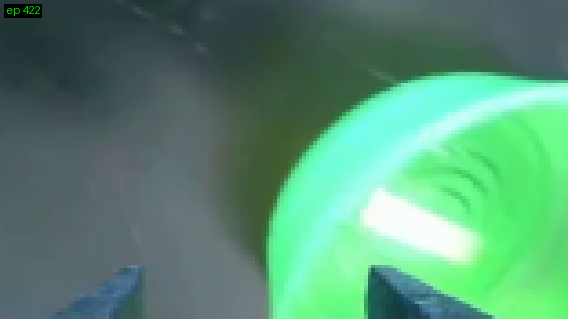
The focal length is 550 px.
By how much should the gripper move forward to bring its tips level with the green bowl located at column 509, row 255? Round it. 0.08 meters
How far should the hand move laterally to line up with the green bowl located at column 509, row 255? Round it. 0.09 meters to the right
